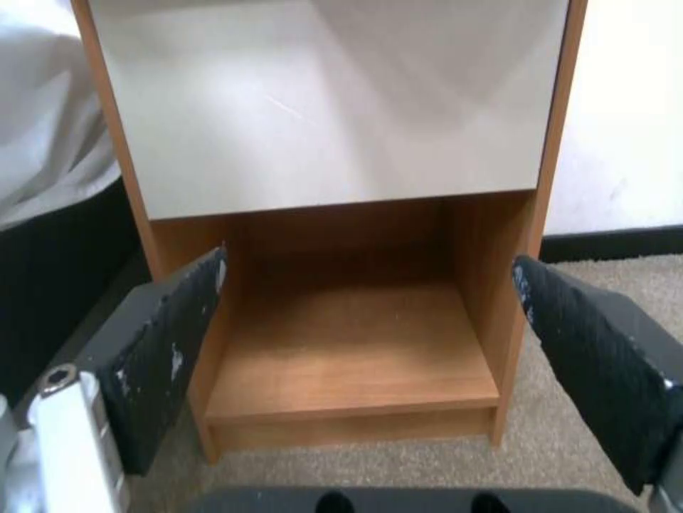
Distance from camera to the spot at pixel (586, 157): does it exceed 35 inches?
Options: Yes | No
No

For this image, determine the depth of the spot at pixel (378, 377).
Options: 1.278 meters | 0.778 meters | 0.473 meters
0.473 meters

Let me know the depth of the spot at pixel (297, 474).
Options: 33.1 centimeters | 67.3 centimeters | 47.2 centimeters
47.2 centimeters

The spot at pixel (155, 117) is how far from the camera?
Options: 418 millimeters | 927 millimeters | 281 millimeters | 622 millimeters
281 millimeters

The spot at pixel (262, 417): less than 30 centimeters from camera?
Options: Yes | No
No

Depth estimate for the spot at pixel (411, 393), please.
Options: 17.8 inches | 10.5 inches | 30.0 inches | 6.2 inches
17.8 inches

